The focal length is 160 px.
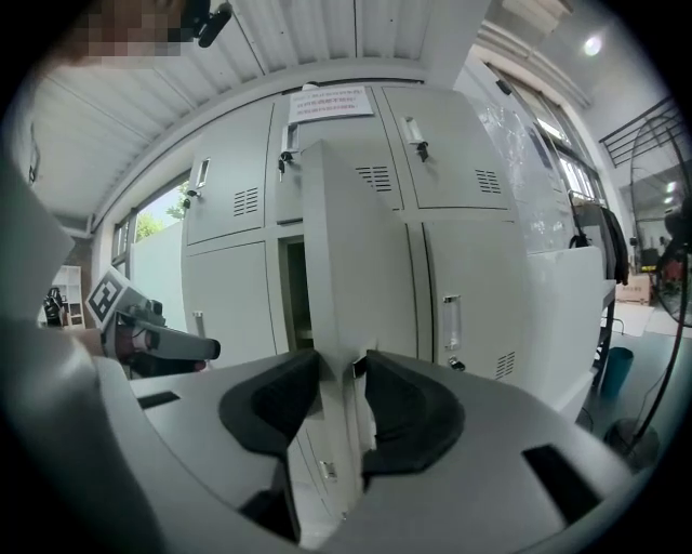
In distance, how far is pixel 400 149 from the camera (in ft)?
1.001

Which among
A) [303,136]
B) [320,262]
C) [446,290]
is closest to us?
[320,262]

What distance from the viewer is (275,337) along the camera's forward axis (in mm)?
315

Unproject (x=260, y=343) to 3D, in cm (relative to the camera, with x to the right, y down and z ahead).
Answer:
(-18.5, 15.4, 31.8)

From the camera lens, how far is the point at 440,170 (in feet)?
0.983

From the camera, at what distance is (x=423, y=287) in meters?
0.296

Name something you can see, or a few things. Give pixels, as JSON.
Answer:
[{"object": "door", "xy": [347, 238]}]

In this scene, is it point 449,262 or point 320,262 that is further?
point 449,262

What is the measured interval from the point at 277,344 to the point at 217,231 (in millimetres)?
304

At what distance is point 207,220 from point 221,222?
0.056m

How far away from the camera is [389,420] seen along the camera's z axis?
72 mm

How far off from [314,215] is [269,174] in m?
0.329

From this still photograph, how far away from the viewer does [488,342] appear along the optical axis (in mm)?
271

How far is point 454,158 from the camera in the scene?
0.297 metres

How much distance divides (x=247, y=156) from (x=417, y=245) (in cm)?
46.9

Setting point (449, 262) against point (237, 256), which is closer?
point (449, 262)

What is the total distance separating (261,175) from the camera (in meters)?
0.328

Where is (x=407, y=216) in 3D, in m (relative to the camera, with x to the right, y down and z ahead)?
(0.123, -0.111, 0.303)
